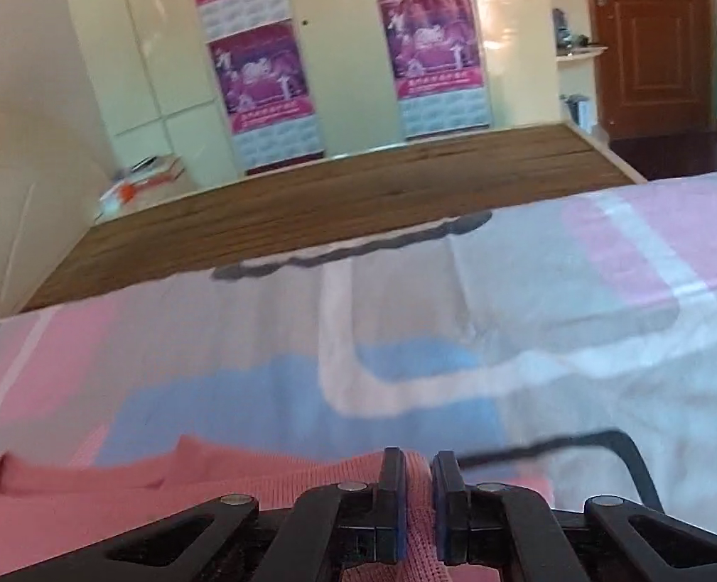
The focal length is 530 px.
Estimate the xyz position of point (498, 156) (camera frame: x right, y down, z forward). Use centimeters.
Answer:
(42.5, -42.4, 157.3)

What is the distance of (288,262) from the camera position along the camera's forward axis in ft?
1.469

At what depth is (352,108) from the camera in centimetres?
229.7

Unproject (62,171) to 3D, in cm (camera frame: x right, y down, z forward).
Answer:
(-124.1, -51.4, 193.1)

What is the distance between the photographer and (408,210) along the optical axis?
1387mm

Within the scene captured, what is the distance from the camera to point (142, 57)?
7.087 ft

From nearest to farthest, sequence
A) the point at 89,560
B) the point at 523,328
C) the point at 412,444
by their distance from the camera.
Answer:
the point at 89,560 → the point at 412,444 → the point at 523,328

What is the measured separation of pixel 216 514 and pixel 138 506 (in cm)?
19.2

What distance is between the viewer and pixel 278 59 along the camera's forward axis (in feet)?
7.179

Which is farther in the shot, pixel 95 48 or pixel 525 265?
pixel 95 48

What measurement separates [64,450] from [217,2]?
7.409 feet

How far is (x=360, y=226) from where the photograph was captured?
137.8cm

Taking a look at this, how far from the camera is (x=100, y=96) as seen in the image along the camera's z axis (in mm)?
2246

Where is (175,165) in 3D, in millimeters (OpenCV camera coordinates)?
(-868, -599, 2357)

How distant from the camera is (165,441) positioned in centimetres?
30.2

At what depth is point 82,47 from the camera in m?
2.103

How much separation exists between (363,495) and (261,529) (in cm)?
2.1

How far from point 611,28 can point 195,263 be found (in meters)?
2.479

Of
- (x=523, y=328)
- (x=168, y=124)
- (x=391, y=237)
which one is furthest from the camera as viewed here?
(x=168, y=124)

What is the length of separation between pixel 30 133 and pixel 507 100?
2.043 m

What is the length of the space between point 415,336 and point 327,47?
215.1cm

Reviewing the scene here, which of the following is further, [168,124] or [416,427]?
[168,124]

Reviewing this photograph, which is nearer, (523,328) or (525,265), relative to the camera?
(523,328)
